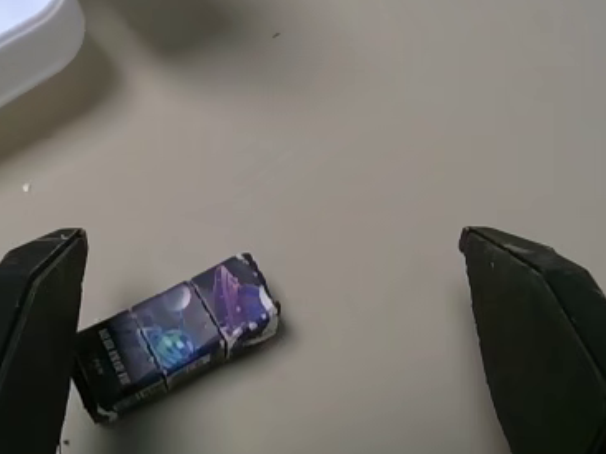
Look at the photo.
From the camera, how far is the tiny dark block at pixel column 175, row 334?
It's roughly 12.0 centimetres from the lens.
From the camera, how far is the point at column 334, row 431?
It's roughly 13.0 centimetres from the lens.
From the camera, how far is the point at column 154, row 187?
It's roughly 15.0 centimetres from the lens.
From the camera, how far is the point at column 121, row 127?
It's roughly 15.7 centimetres from the lens.
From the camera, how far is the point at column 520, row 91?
It's roughly 17.0 centimetres from the lens.
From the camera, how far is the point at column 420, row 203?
It's roughly 15.4 centimetres from the lens.
